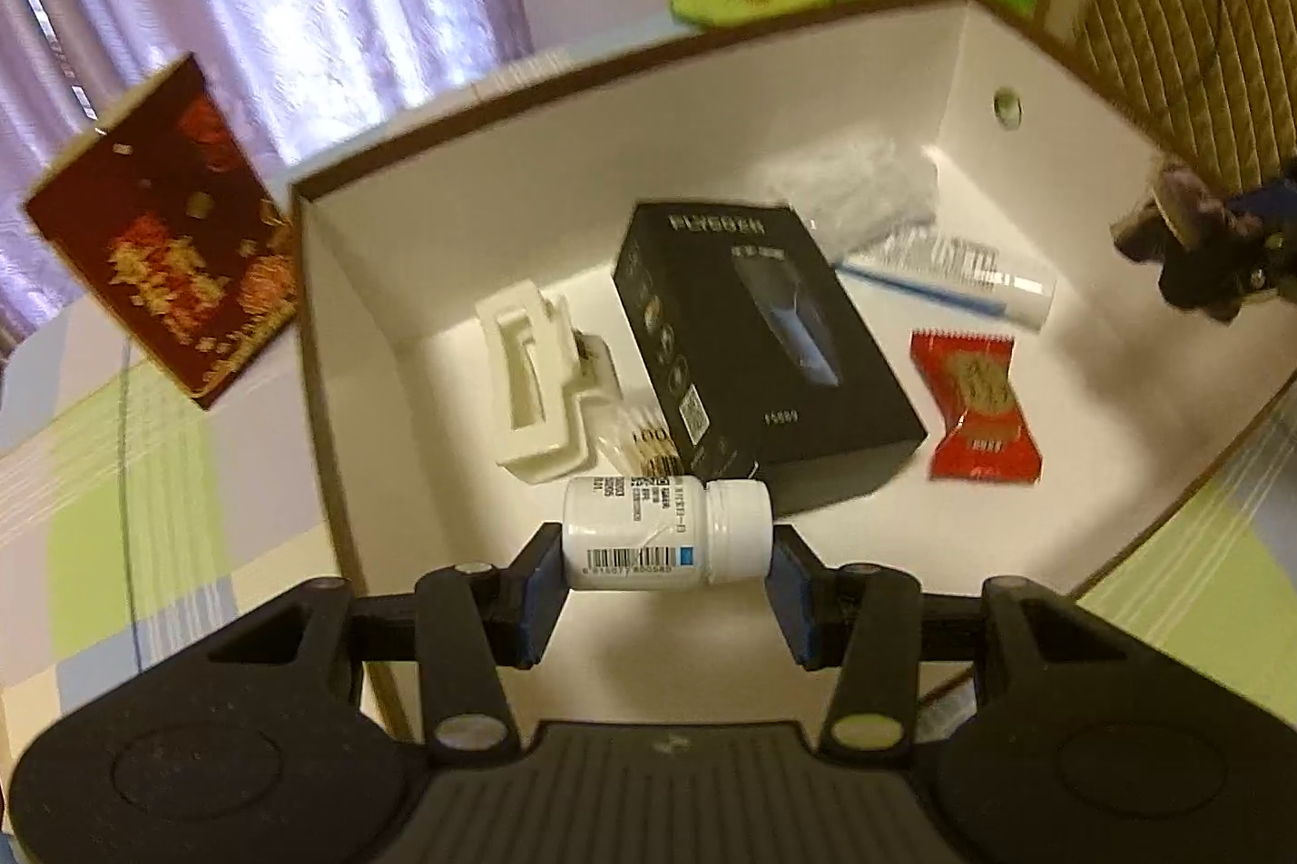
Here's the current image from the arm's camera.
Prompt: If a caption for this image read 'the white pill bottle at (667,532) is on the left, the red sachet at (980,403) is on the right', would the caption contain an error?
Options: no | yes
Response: no

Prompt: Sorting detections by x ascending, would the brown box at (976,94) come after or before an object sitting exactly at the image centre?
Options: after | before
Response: after

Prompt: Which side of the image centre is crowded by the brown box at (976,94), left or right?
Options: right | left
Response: right

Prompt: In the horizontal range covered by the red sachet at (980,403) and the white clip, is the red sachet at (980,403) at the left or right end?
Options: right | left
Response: right

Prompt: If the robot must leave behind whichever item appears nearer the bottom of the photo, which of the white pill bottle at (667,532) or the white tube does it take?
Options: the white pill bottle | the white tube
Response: the white tube

